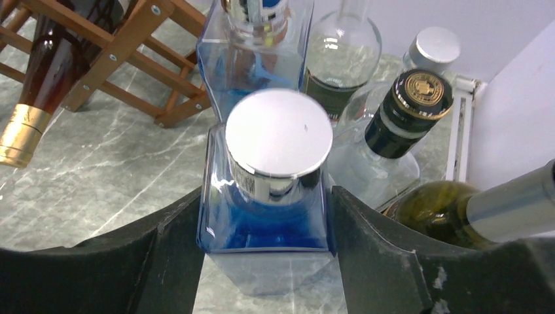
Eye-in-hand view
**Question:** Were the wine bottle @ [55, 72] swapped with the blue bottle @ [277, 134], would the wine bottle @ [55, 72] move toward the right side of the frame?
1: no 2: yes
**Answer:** 2

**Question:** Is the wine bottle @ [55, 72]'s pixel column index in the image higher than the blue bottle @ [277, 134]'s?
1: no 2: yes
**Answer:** 1

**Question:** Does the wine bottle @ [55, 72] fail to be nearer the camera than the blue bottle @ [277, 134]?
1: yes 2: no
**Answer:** 1

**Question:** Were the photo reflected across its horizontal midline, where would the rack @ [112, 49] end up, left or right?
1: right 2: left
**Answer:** 2

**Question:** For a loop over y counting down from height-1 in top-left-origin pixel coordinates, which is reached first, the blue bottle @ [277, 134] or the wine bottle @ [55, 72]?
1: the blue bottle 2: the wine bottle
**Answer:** 1

